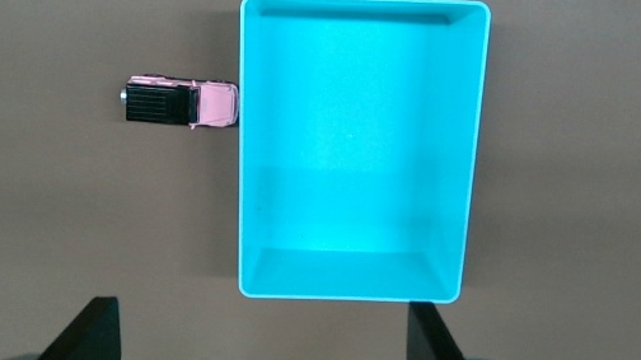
[INFO] fingertip plane to the turquoise bin near column 361, row 87: 0.434 m
[INFO] tool-frame planar fingertip move to the turquoise bin near column 361, row 87: 0.088 m right; 0.062 m up
